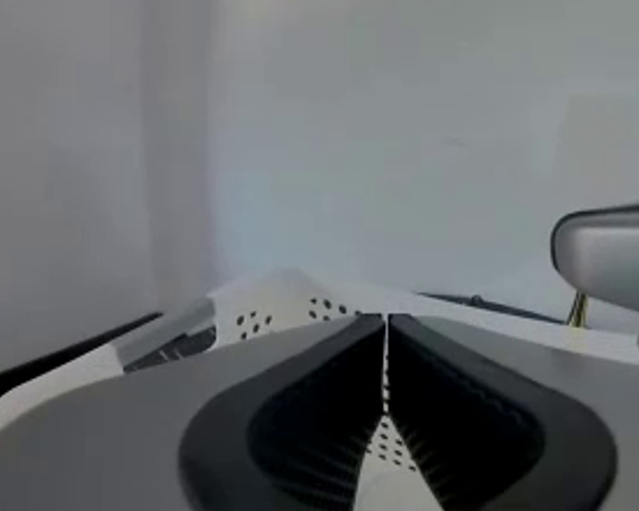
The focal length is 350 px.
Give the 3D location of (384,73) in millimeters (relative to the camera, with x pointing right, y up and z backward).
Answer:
(117, 339, -588)

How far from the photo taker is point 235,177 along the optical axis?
38.91 inches

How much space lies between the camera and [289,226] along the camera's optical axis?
0.91 meters

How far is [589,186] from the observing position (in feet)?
1.37

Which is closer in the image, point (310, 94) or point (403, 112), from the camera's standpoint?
point (403, 112)

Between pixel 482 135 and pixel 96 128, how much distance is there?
1311 mm

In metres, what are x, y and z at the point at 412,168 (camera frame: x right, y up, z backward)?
(0.172, 0.158, -0.625)

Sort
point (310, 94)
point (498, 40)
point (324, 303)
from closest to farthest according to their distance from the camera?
point (324, 303), point (498, 40), point (310, 94)

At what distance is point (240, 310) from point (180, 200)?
106.7cm

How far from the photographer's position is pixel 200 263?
50.32 inches

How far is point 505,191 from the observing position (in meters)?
0.53

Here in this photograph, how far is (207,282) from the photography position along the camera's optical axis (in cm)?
128.7

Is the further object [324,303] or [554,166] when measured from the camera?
[554,166]

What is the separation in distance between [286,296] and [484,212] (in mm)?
399

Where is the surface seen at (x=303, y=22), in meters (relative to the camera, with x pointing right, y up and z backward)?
(-0.053, 0.506, -0.663)

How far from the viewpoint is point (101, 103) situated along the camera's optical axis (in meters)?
1.14

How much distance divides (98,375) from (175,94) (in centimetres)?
110.5

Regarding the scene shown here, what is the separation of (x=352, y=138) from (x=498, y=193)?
0.32m

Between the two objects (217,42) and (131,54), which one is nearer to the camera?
(217,42)

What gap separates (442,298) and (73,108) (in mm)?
1319

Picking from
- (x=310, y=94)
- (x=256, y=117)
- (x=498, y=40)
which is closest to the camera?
(x=498, y=40)

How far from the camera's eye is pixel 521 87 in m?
0.44

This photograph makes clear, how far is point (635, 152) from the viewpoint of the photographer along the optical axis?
35.8 cm
